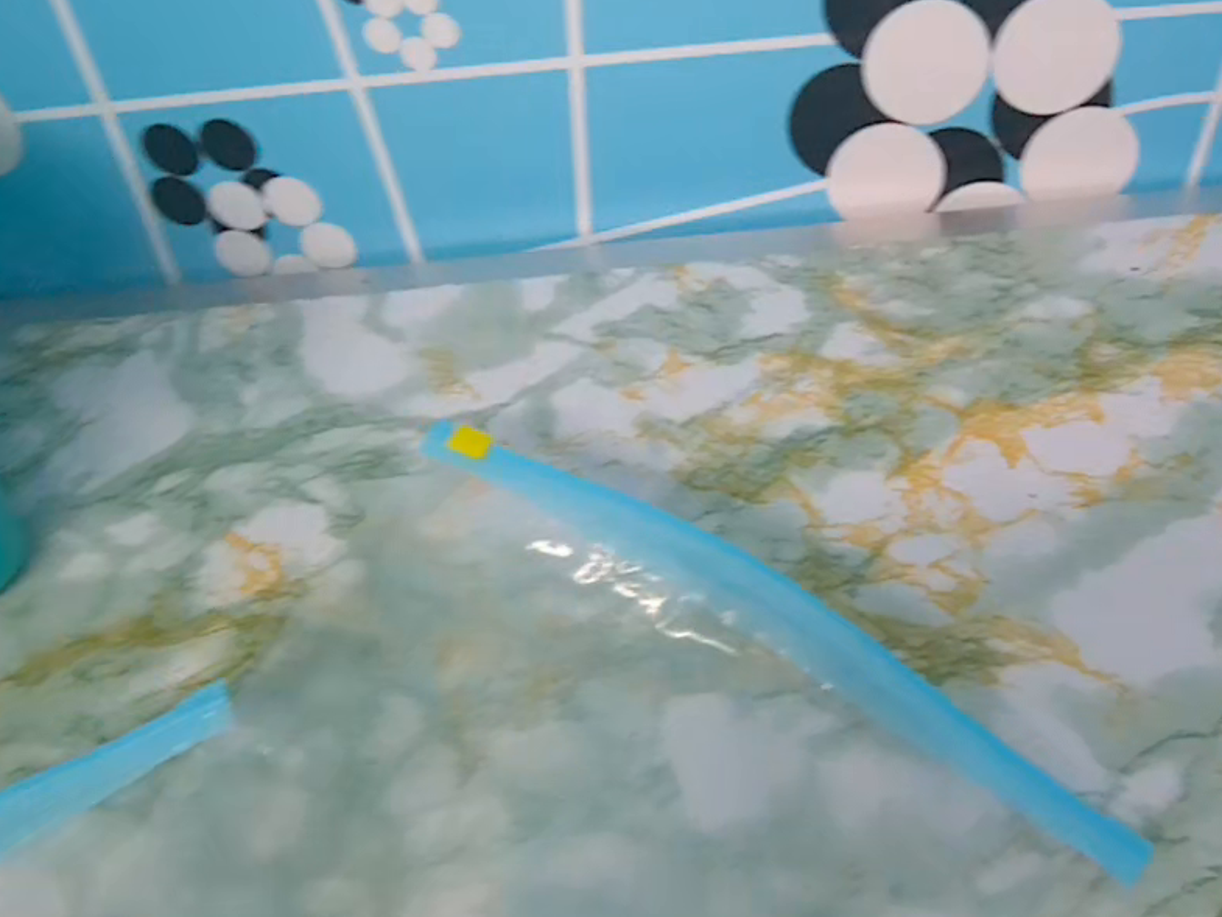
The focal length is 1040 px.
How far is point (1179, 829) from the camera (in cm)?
30.0
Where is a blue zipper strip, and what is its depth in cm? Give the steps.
Location: (811, 631)
Edges: (463, 427), (1150, 851)
Size in the image = √((1150 − 463)² + (851 − 427)²) = 807 px
Actual size ≈ 27.7 cm
Distance = focal length × actual size / size in the image = 1040 × 27.7 / 807 = 35.7 cm
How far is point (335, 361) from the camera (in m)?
0.440
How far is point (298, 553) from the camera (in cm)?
37.8
